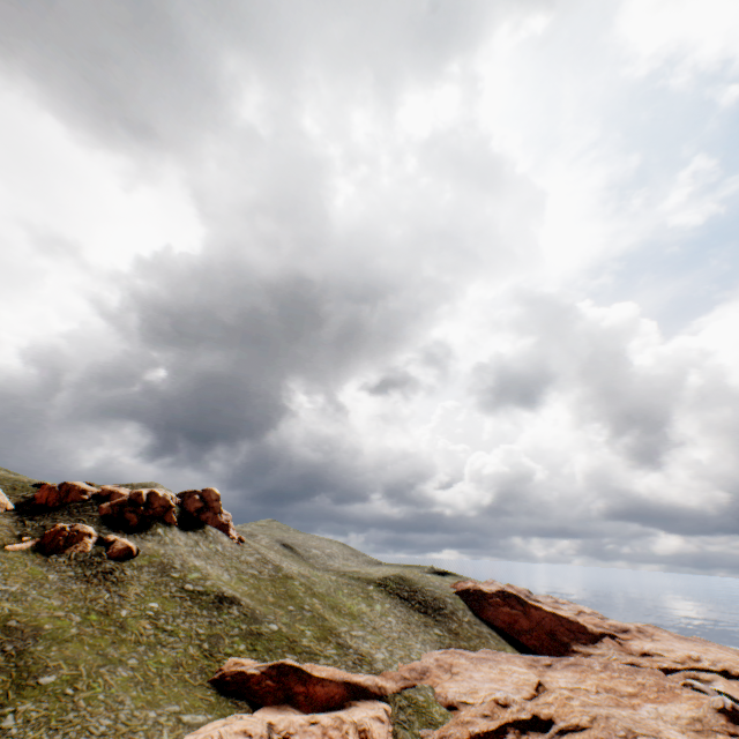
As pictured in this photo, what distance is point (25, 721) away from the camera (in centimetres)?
2597

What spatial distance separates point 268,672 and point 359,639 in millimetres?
16648

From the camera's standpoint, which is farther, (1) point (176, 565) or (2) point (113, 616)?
(1) point (176, 565)

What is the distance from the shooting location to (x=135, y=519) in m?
58.2

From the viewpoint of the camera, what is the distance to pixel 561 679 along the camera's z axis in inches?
1908

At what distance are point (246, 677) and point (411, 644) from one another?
2627 cm

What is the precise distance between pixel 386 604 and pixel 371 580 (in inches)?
393

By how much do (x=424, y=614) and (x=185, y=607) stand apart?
38.0 meters

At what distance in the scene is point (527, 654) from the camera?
6062 centimetres

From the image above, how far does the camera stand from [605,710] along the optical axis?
36250mm

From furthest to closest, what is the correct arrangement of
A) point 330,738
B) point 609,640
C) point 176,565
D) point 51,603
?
point 609,640
point 176,565
point 51,603
point 330,738

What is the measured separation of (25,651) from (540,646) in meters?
70.6

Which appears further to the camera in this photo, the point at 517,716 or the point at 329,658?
the point at 329,658

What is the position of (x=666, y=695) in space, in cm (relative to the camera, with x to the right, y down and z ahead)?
(3591, 3940, 4462)

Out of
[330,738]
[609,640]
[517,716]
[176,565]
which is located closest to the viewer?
[330,738]

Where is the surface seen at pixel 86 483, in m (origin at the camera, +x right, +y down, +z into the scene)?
(-51.50, 20.66, 67.12)

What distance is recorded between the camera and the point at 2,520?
172ft

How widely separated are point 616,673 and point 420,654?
1019 inches

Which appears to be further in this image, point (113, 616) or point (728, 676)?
point (728, 676)

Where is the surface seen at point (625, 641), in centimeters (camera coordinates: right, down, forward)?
(4633, 4926, 6694)

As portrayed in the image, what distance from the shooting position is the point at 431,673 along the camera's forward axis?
149 ft

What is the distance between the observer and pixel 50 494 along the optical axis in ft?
198

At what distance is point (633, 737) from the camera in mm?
33219
